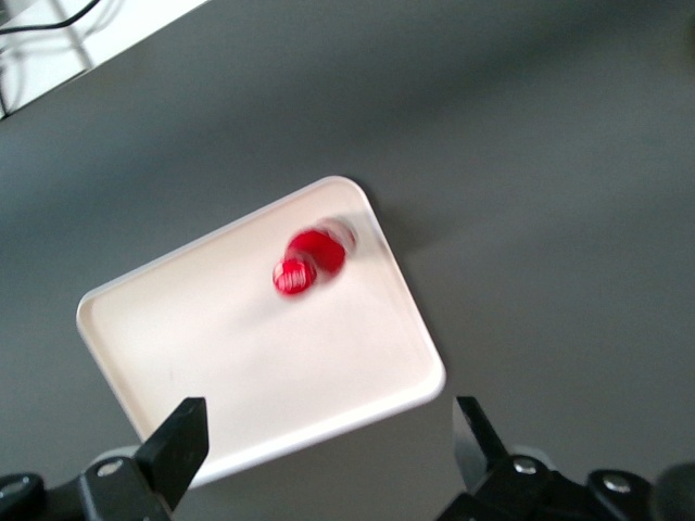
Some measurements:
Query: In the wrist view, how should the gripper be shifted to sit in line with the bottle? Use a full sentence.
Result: The sideways and vertical offset from the gripper's axis to the bottle is 2.0cm to the left and 3.6cm up.
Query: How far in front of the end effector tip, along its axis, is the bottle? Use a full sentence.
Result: Moving straight along its axis, the tool tip reaches the level of the bottle after 19.7cm.
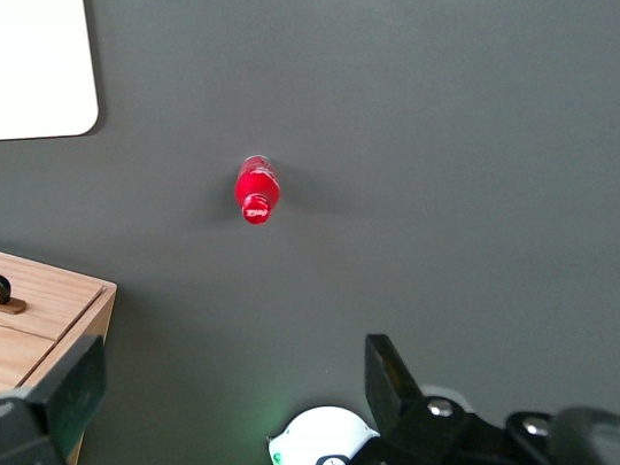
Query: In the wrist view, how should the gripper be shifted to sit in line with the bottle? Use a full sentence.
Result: The sideways and vertical offset from the gripper's axis to the bottle is 0.7cm to the right and 1.5cm up.
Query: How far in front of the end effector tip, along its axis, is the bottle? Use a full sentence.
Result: Moving straight along its axis, the tool tip reaches the level of the bottle after 30.8cm.
